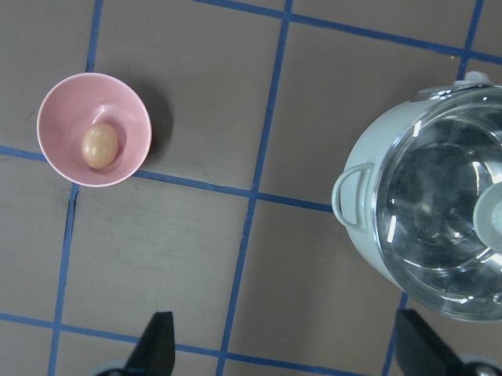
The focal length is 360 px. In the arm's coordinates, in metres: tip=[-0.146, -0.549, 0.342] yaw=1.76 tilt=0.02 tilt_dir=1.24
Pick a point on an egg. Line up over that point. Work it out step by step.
Egg: at (100, 140)
Going straight down, the gripper lands at: (259, 202)
Gap right in the image ≈ -0.200 m
Gap up in the image ≈ 0.087 m
Image right, in the arm's axes = (cos(yaw), sin(yaw)) = (cos(1.76), sin(1.76)) = (-0.188, 0.982)
Image up, in the arm's axes = (-sin(yaw), cos(yaw)) = (-0.982, -0.188)
Move = gap right × image right + gap up × image up = -0.200 × (-0.188, 0.982) + 0.087 × (-0.982, -0.188) = (-0.048, -0.213) m
New position = tip + move = (-0.146, -0.549) + (-0.048, -0.213) = (-0.194, -0.762) m
Distance to move = √((-0.048)² + (-0.213)²) = 0.218 m
Lined up to begin with (within 0.02 m)? 0.218 ≥ 0.02, so no
